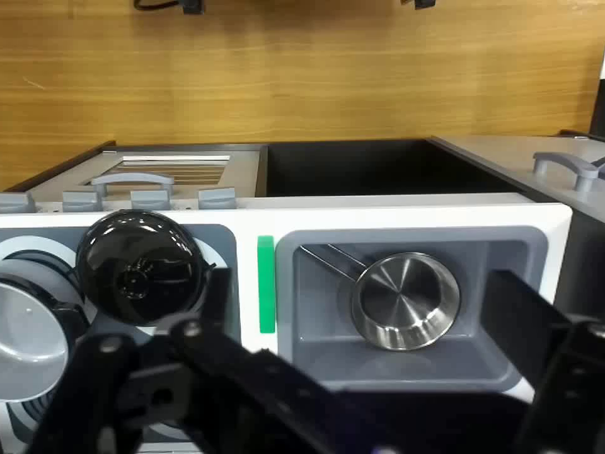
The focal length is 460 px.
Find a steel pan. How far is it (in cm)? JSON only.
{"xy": [406, 302], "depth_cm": 53.1}
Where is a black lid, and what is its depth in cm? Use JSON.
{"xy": [142, 268], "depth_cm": 43.4}
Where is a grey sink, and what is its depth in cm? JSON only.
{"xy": [533, 242], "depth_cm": 43.4}
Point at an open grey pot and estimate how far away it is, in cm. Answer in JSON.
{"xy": [0, 343], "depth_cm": 47.2}
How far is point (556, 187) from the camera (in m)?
0.472
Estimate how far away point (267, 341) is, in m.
0.480
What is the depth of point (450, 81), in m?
0.888
